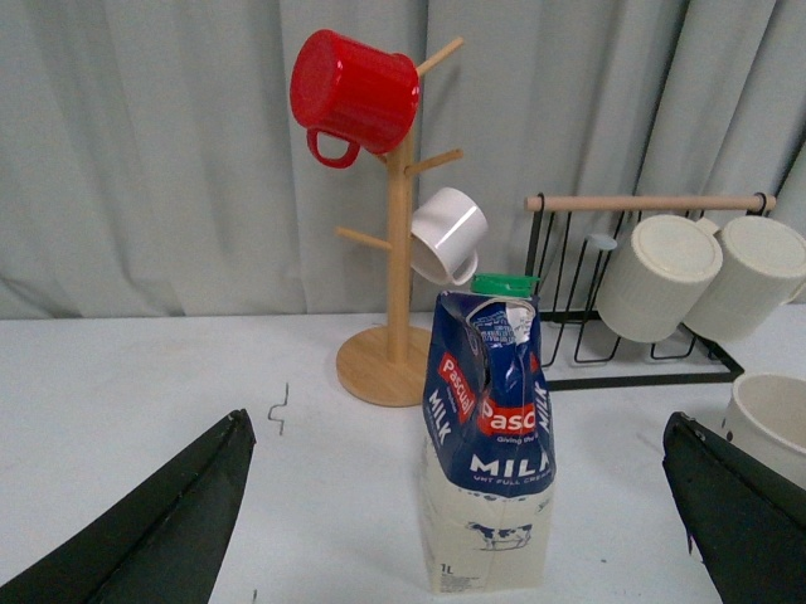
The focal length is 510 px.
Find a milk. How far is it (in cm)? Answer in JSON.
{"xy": [490, 441], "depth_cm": 23.5}
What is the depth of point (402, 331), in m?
0.488
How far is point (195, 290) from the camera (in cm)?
56.9
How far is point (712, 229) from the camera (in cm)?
44.2
